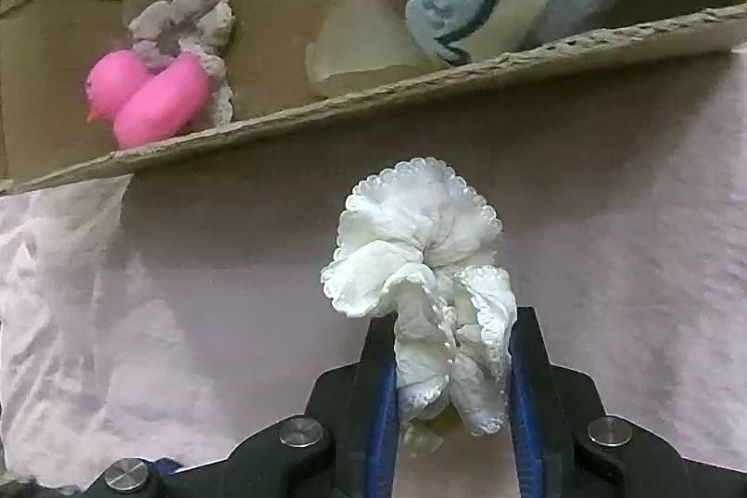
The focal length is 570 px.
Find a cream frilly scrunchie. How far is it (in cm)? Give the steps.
Pixel: (424, 262)
Opposite edges: (393, 165), (442, 411)
Size in pixels = sqrt((442 - 393)**2 + (411 - 165)**2) = 251 px
True size ~ 5.2 cm
Depth = focal length * true size / size in pixels = 570 * 5.2 / 251 = 11.8 cm
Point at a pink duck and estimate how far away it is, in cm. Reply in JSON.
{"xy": [145, 100], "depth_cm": 19.4}
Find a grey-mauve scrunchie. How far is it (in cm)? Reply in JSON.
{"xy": [187, 21], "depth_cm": 22.3}
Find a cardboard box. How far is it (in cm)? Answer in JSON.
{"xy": [553, 58], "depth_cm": 9.5}
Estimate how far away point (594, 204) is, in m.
0.158
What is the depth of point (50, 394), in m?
0.259
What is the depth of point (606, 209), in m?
0.156
